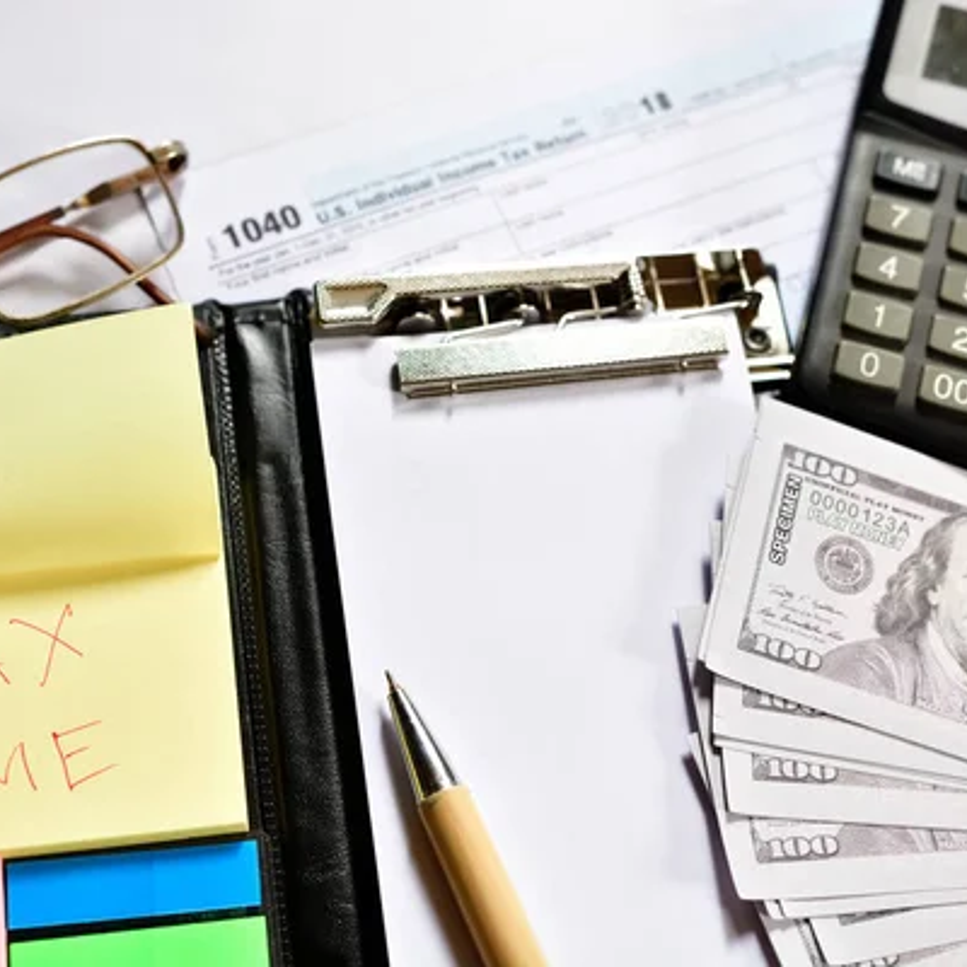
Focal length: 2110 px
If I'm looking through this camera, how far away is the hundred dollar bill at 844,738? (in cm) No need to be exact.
46 centimetres from the camera.
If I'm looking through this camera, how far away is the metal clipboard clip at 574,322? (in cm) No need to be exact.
49 centimetres from the camera.
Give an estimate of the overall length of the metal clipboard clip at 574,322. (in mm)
107 millimetres.
